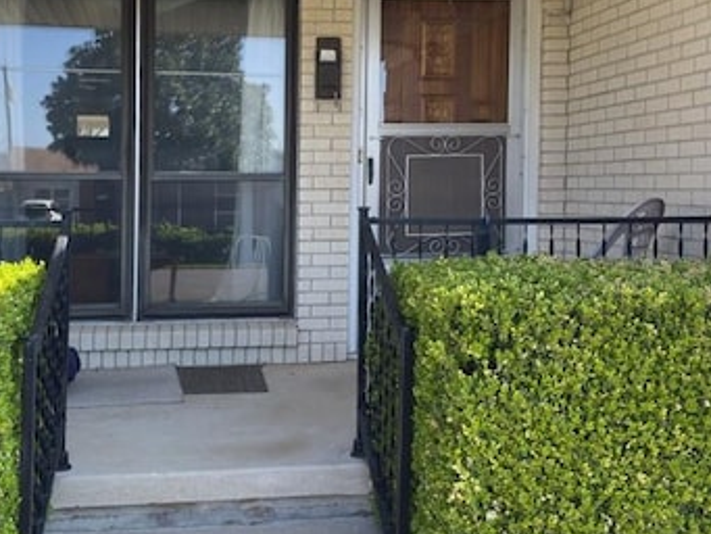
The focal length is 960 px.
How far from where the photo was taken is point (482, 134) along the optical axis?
564cm

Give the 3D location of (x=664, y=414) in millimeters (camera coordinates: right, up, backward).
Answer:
(836, -398, -2655)

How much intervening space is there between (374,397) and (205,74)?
8.79 ft

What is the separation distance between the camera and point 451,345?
2.65m

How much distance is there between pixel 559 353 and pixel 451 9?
11.4 ft

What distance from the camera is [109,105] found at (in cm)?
530

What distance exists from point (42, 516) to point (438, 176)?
3249mm

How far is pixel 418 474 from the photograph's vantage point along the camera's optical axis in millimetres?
2811

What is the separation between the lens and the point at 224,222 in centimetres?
546

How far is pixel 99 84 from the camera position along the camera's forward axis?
5.28 m

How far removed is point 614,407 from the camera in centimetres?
263

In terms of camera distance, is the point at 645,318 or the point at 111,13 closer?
the point at 645,318

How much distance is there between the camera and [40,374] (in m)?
3.01

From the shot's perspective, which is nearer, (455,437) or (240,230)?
(455,437)

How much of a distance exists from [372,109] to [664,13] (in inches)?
67.3

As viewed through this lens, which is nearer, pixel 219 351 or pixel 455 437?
pixel 455 437

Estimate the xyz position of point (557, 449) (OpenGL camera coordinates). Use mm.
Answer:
(541, -489, -2615)

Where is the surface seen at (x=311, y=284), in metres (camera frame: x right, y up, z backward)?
(-0.25, -0.10, -5.43)

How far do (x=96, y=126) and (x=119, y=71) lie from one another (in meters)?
0.33

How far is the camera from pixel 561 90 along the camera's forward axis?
5522 mm

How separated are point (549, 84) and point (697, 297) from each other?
3.05m
